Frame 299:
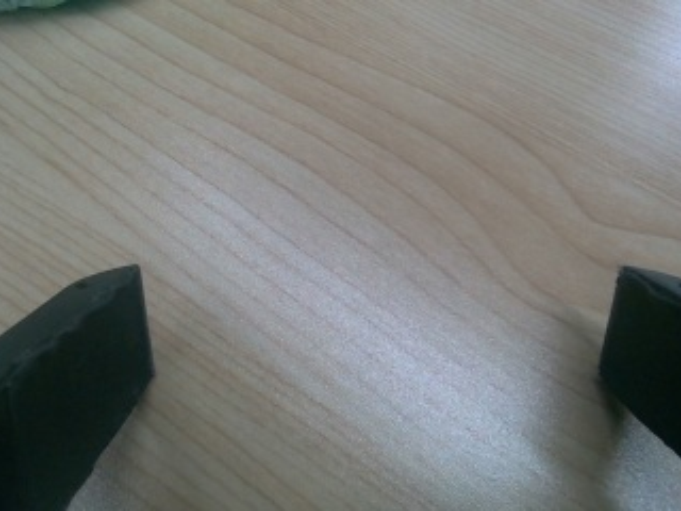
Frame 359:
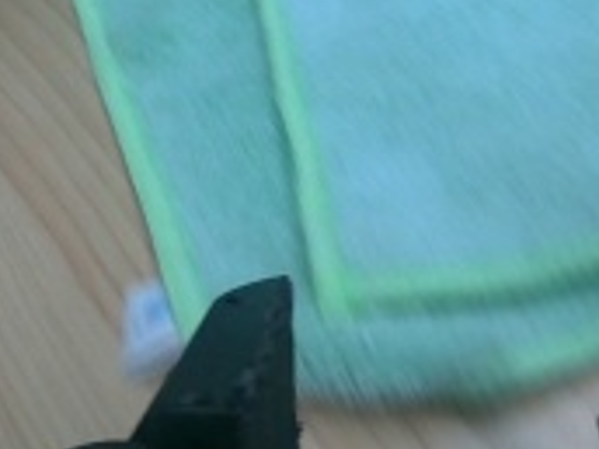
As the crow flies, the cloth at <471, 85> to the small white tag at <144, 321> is ninety-five millimetres.
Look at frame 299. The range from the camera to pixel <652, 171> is one hundred nineteen millimetres.
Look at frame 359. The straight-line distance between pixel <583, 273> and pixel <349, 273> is forty-eight millimetres.
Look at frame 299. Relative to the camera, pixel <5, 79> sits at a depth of one hundred thirty-one millimetres.
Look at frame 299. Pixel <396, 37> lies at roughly one hundred forty-one millimetres from the camera.
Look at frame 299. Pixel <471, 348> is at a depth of ninety-nine millimetres.
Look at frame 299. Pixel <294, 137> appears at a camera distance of one hundred twenty-three millimetres.
